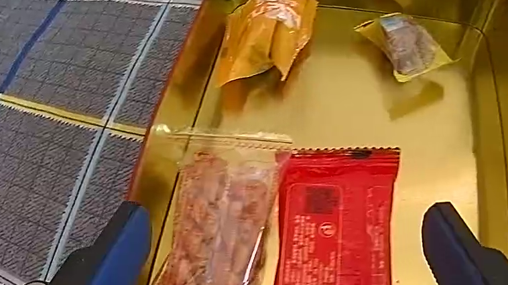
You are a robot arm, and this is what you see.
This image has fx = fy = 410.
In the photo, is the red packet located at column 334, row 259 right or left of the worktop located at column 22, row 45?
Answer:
Right
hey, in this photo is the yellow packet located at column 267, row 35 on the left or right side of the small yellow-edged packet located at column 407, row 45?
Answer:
Left
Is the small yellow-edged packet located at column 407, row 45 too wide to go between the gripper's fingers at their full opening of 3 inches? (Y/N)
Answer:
N
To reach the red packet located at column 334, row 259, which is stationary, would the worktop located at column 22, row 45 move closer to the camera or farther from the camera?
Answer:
Closer
